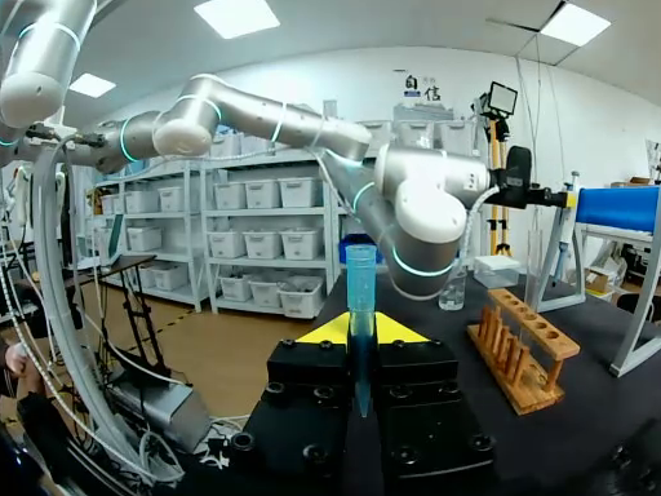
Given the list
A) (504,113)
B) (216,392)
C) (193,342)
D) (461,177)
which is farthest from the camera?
(193,342)

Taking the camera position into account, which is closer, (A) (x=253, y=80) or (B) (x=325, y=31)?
(B) (x=325, y=31)

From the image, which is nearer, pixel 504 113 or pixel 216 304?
pixel 504 113

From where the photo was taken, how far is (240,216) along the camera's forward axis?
2702mm

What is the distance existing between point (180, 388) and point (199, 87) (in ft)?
3.285

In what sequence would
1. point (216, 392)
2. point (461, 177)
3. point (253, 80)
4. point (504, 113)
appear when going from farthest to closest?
point (253, 80) → point (504, 113) → point (216, 392) → point (461, 177)

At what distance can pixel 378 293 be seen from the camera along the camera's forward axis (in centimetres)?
73.3

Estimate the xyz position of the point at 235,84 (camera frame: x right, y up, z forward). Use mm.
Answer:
(-1139, 1788, 2552)

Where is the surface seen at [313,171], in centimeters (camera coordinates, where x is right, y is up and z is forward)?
(-16.7, 69.6, 242.0)

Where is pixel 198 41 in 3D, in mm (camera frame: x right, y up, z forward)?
(-1423, 1963, 1904)

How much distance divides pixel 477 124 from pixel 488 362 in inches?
78.64

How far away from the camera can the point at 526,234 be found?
7.375 ft

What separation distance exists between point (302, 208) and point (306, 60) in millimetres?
1673

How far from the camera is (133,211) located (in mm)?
2440

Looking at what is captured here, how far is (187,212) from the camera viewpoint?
227.7 centimetres

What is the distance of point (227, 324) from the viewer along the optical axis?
2.183 metres

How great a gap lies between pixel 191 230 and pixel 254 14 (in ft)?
7.343

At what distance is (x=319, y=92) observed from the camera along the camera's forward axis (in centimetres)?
240.7

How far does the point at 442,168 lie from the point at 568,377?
0.385 meters

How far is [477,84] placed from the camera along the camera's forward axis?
2.089m

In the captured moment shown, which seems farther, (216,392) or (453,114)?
(453,114)

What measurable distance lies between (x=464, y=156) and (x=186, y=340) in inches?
86.65

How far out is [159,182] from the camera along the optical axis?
112.86 inches
